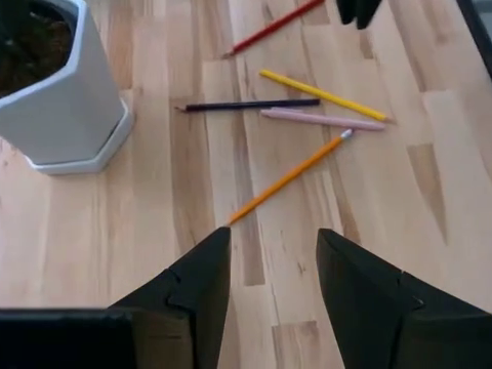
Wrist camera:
Question: In the left-right direction, how far is the yellow pencil @ (280, 78) from the fingers (centimetres)? Roughly is fine. Count right as positive.
Answer: +3

Question: What lateral correction lines the TCP up with the dark pencil @ (304, 101) (centimetres)? Roughly is fine. Positive means right.
Answer: +6

Question: How much further along its pointing direction must the tool tip go to reach the level of the yellow pencil @ (280, 78) (centimetres)? Roughly is fine.
Answer: 34

Question: Would moving the gripper 13 centimetres in its pointing direction leave it still before the dark pencil @ (304, 101)? Yes or no?
Answer: Yes

Question: After a 77 centimetres push forward along its pointing axis, is the end effector still shy of the pink stick @ (278, 113)? Yes or no?
Answer: No

